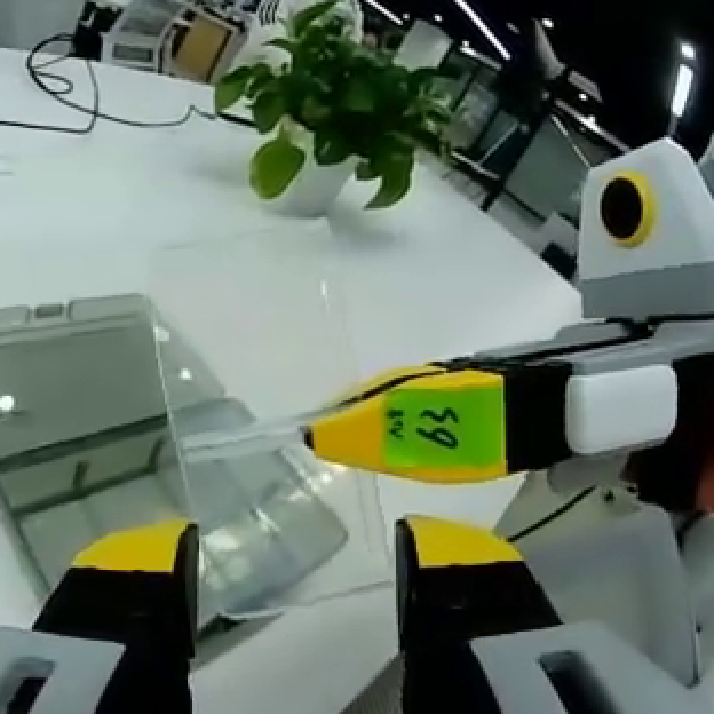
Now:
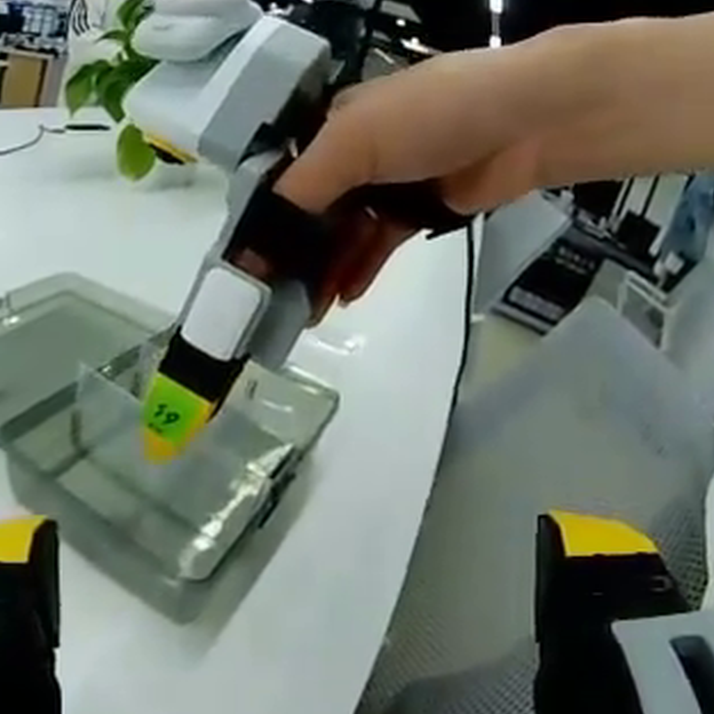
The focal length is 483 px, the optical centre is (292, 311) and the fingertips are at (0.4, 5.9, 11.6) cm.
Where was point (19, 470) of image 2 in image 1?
out of view
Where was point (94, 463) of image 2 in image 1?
[86, 510]
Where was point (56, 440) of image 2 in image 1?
[47, 477]
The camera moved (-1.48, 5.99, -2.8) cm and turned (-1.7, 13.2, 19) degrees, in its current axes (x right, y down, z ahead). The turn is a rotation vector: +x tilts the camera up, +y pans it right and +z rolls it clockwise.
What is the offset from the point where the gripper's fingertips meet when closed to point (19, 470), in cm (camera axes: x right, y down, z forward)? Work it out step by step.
Match in image 1: out of view, so can't triangulate
Depth ~ 18.0 cm
Right of the camera ~ -12.0 cm
Down from the camera ~ 7.0 cm
Offset = (right, down, depth) - fingertips = (-12.0, 7.0, 18.0) - (0.4, 5.9, 11.6) = (-12.4, 1.1, 6.4) cm
If I closed now, would that point be between the fingertips? no
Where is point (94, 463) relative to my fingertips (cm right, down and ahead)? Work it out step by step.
Match in image 1: (86, 510)
Lens distortion: too large to triangulate
Depth ~ 24.4 cm
Right of the camera ~ -11.0 cm
Down from the camera ~ 8.5 cm
Offset = (right, down, depth) - fingertips = (-11.0, 8.5, 24.4) - (0.4, 5.9, 11.6) = (-11.4, 2.6, 12.8) cm
If I closed now, would that point be between the fingertips? no
